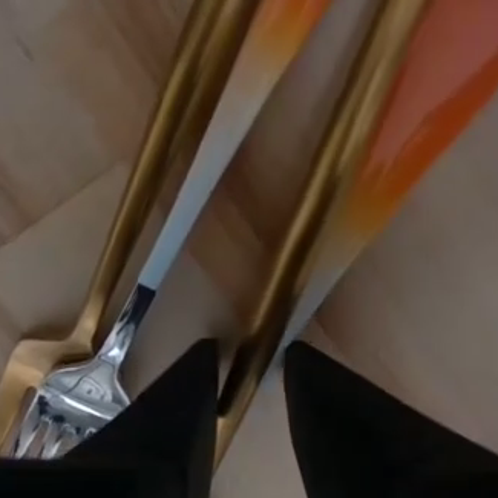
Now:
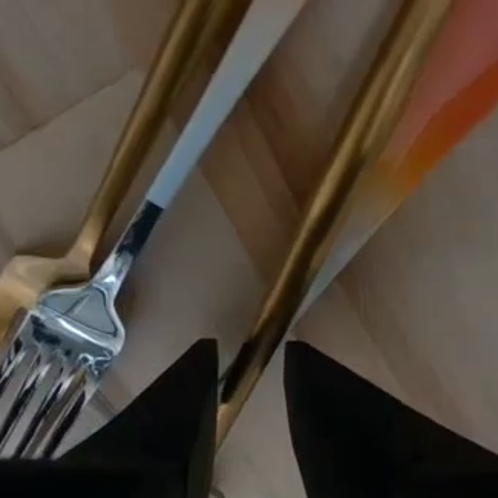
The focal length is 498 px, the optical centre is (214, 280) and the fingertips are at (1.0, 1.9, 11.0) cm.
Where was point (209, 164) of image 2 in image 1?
[194, 245]
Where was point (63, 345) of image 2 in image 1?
[70, 422]
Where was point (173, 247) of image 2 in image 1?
[168, 320]
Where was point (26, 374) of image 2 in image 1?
[38, 452]
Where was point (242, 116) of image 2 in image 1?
[219, 195]
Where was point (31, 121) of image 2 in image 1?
[27, 218]
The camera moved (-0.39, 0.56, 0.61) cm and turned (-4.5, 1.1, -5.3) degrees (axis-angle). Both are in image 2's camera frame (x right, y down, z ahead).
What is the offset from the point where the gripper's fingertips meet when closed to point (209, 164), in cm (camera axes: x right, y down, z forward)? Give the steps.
Same point in image 1: (194, 245)
Lens distortion: small
Without the rotation = (194, 245) rotated by (4.5, -1.1, 5.3) degrees = (189, 203)
Shift in y = 203 - 164 = 39 px
Pixels from centre = 203 - 280 = -77 px
Depth = (focal length * move down - pixels from centre * move ahead) / shift = (498 * 0.56 - (-77) * 0.61) / 39 = (278.88 - (-46.97)) / 39 = 325.85 / 39 = 8.4 cm
Right of the camera = (x - centre x) * depth / focal length = (209 - 214) * 8.4 / 498 = -0.1 cm
Down from the camera = (y - centre y) * depth / focal length = (164 - 280) * 8.4 / 498 = -2.0 cm
Offset = (right, down, depth) - fingertips = (-0.1, -2.0, 8.4) - (1.0, 1.9, 11.0) = (-1.1, -3.9, -2.6) cm
Is that point where the fingertips would close? no
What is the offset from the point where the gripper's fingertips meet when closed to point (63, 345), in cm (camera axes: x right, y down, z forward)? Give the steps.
Same point in image 1: (70, 422)
Lens distortion: small
Without the rotation = (70, 422) rotated by (4.5, -1.1, 5.3) degrees = (52, 367)
Shift in y = 367 - 345 = 22 px
Pixels from centre = 367 - 280 = 87 px
Depth = (focal length * move down - pixels from centre * move ahead) / shift = (498 * 0.56 - 87 * 0.61) / 22 = (278.88 - 53.07) / 22 = 225.81 / 22 = 10.3 cm
Right of the camera = (x - centre x) * depth / focal length = (63 - 214) * 10.3 / 498 = -3.1 cm
Down from the camera = (y - centre y) * depth / focal length = (345 - 280) * 10.3 / 498 = 1.3 cm
Offset = (right, down, depth) - fingertips = (-3.1, 1.3, 10.3) - (1.0, 1.9, 11.0) = (-4.1, -0.6, -0.7) cm
Is that point where the fingertips would close? maybe
